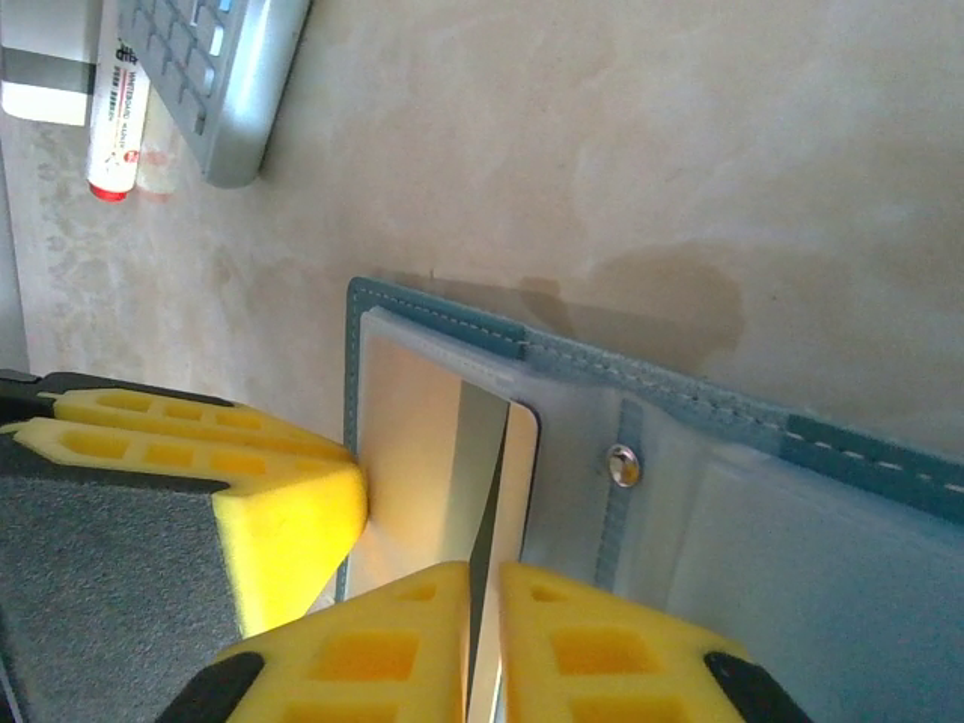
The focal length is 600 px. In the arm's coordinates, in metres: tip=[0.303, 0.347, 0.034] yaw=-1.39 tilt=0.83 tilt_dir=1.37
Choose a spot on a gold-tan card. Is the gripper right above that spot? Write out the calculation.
Gold-tan card: at (521, 482)
Going straight down, the gripper lands at: (534, 565)
Offset right in the image: about -0.002 m
Offset up in the image: about 0.015 m
Image right, in the arm's axes = (cos(yaw), sin(yaw)) = (cos(-1.39), sin(-1.39)) = (0.180, -0.984)
Image up, in the arm's axes = (-sin(yaw), cos(yaw)) = (0.984, 0.180)
Move = offset right * image right + offset up * image up = -0.002 * (0.180, -0.984) + 0.015 * (0.984, 0.180) = (0.014, 0.005) m
New position = tip + move = (0.303, 0.347) + (0.014, 0.005) = (0.317, 0.352) m
Distance to move = sqrt(0.014^2 + 0.005^2) = 0.015 m
Lined up (within 0.02 m)? 0.015 < 0.02, so yes
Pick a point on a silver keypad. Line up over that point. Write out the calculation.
Silver keypad: at (211, 68)
Going straight down, the gripper lands at: (534, 565)
Offset right in the image: about -0.094 m
Offset up in the image: about 0.098 m
Image right, in the arm's axes = (cos(yaw), sin(yaw)) = (cos(-1.39), sin(-1.39)) = (0.180, -0.984)
Image up, in the arm's axes = (-sin(yaw), cos(yaw)) = (0.984, 0.180)
Move = offset right * image right + offset up * image up = -0.094 * (0.180, -0.984) + 0.098 * (0.984, 0.180) = (0.080, 0.110) m
New position = tip + move = (0.303, 0.347) + (0.080, 0.110) = (0.383, 0.457) m
Distance to move = sqrt(0.080^2 + 0.110^2) = 0.136 m
Already lined up (within 0.02 m)? 0.136 >= 0.02, so no
